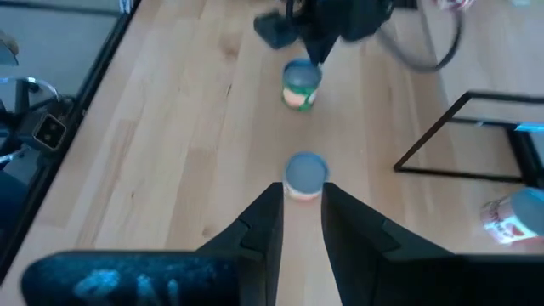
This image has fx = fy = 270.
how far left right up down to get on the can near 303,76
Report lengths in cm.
4cm to the right, 2cm up

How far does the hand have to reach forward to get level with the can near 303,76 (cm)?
about 35cm

